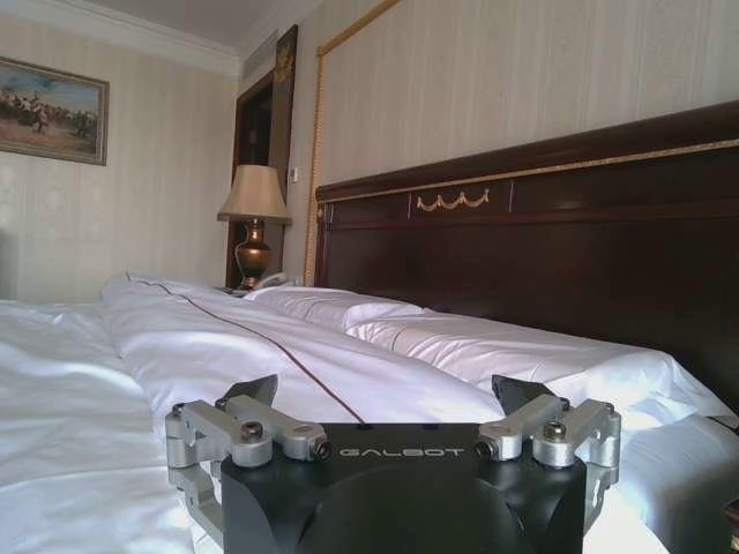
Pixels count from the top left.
### Camera distance of pixel 157,245 (meters)? A rough figure will do.
3.5 m

### Along the viewing direction, how far away is pixel 442,315 (meters)? A rough figure will do.
1.3 m

### Is pixel 385,256 or pixel 500,191 the nearer one?
pixel 500,191

